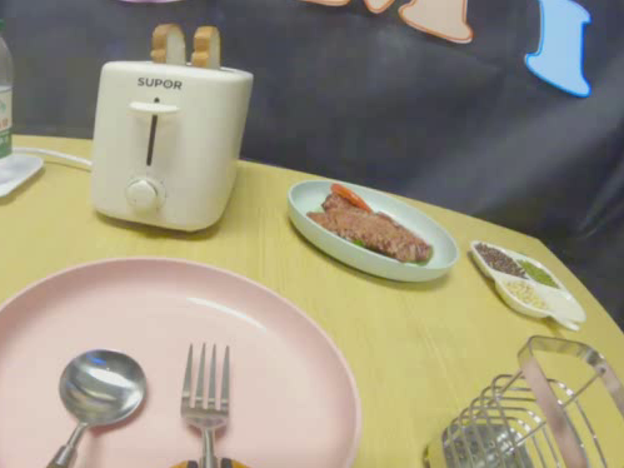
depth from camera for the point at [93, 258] 30.3 cm
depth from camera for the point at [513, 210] 78.9 cm
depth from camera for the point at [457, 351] 33.5 cm
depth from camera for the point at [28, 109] 62.4 cm
